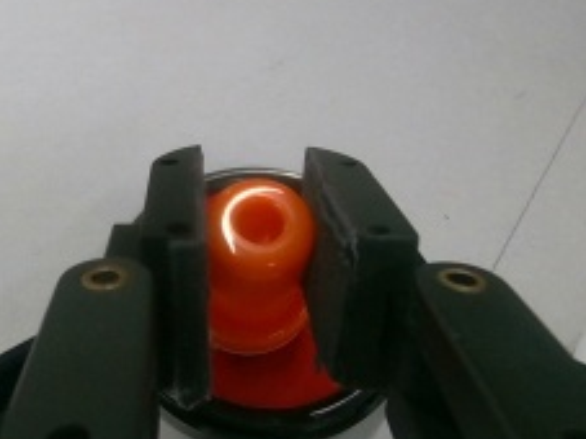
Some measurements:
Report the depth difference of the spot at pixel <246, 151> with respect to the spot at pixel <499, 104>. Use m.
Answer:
-0.029
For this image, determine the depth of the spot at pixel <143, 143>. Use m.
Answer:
0.157
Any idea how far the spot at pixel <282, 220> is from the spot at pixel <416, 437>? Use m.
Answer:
0.042
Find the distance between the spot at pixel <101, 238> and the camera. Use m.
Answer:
0.137
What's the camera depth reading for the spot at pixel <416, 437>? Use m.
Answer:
0.075
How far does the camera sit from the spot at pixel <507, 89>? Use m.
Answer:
0.197
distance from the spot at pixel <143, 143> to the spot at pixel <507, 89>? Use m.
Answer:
0.120
